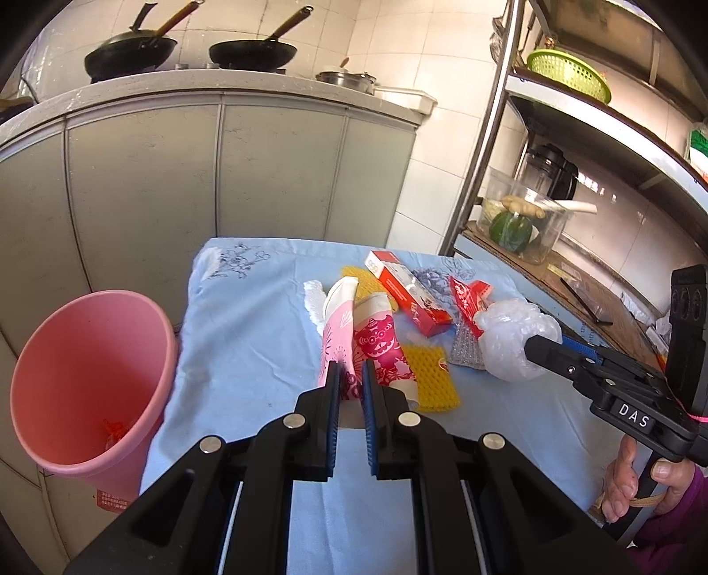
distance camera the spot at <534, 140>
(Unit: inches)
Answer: 24.2in
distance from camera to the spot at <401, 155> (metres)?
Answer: 0.971m
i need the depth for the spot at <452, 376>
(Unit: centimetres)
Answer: 26.5cm
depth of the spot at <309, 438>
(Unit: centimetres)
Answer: 7.6cm
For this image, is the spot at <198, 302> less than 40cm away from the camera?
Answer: yes
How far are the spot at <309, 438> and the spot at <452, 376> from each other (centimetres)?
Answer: 22.6cm
